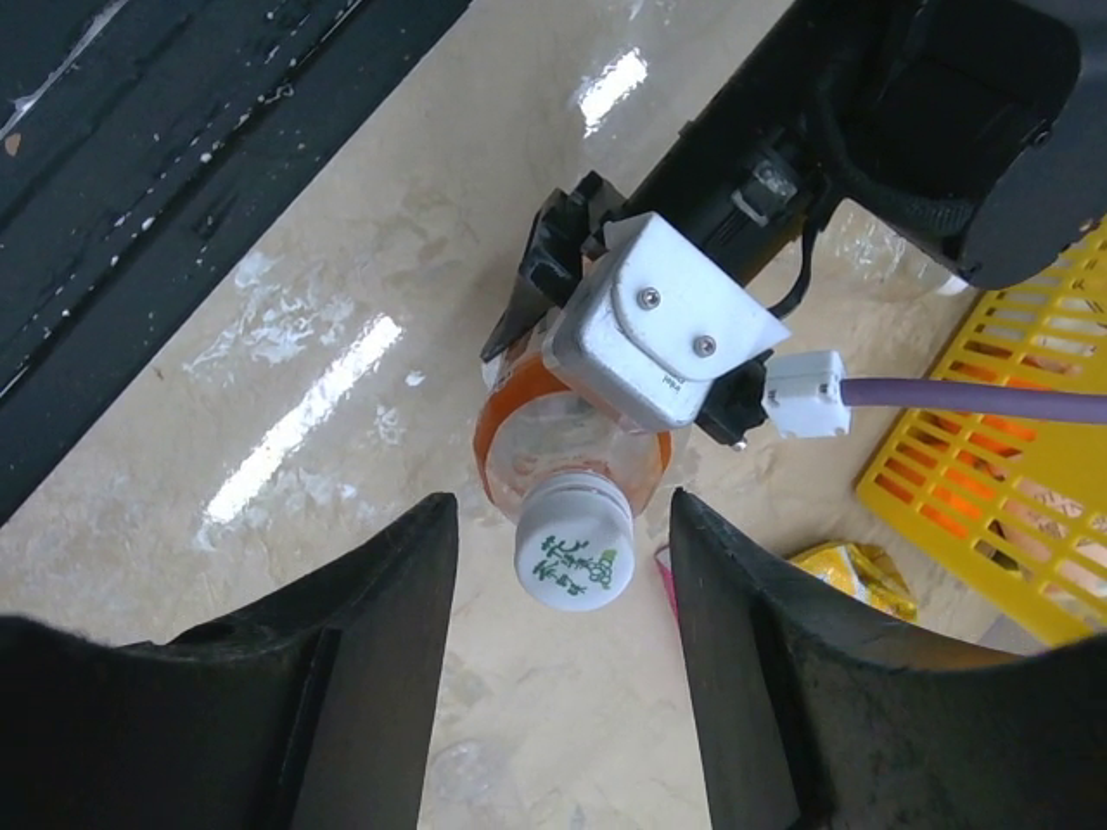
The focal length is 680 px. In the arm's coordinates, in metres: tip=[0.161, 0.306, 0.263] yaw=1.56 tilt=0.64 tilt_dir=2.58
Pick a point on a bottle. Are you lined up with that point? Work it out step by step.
Bottle: pixel (571, 476)
Spot straight below the gripper: (481, 411)
Offset right in the image ≈ 0.012 m
Offset up in the image ≈ -0.005 m
Image right, in the arm's axes = (cos(yaw), sin(yaw)) = (cos(1.56), sin(1.56)) = (0.011, 1.000)
Image up, in the arm's axes = (-sin(yaw), cos(yaw)) = (-1.000, 0.011)
Move = offset right * image right + offset up * image up = 0.012 * (0.011, 1.000) + (-0.005) * (-1.000, 0.011) = (0.005, 0.012) m
New position = tip + move = (0.161, 0.306) + (0.005, 0.012) = (0.166, 0.318) m
Distance to move = sqrt(0.005^2 + 0.012^2) = 0.013 m
Lined up (within 0.02 m)? 0.013 < 0.02, so yes
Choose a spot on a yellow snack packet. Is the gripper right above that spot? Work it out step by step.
Yellow snack packet: pixel (862, 571)
Spot straight below the gripper: (481, 411)
Offset right in the image ≈ 0.321 m
Offset up in the image ≈ -0.211 m
Image right, in the arm's axes = (cos(yaw), sin(yaw)) = (cos(1.56), sin(1.56)) = (0.011, 1.000)
Image up, in the arm's axes = (-sin(yaw), cos(yaw)) = (-1.000, 0.011)
Move = offset right * image right + offset up * image up = 0.321 * (0.011, 1.000) + (-0.211) * (-1.000, 0.011) = (0.215, 0.319) m
New position = tip + move = (0.161, 0.306) + (0.215, 0.319) = (0.376, 0.625) m
Distance to move = sqrt(0.215^2 + 0.319^2) = 0.385 m
Lined up (within 0.02 m)? 0.385 >= 0.02, so no
